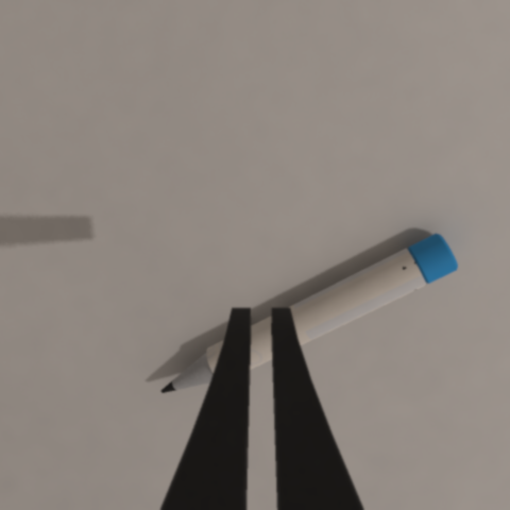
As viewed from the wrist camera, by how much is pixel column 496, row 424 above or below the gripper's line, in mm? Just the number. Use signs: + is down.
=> +105
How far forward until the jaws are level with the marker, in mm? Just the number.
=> 54
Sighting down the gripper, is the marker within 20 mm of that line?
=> no
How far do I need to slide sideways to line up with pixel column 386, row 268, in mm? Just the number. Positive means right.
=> +46
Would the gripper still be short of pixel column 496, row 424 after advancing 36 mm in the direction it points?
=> yes
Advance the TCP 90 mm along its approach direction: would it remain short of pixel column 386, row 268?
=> no
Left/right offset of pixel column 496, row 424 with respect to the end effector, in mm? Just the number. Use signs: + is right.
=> +113
